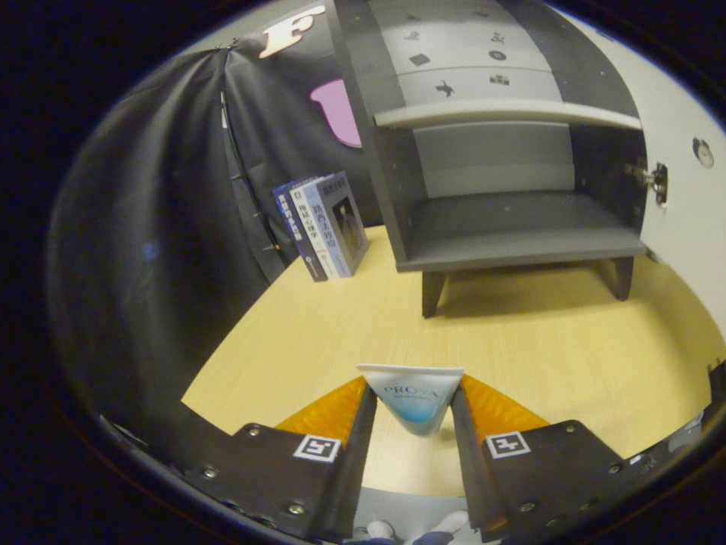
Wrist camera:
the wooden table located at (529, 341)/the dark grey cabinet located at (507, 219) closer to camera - The wooden table.
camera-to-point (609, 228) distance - 22.6 cm.
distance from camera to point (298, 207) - 49.3 cm.
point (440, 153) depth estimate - 46.0 cm.
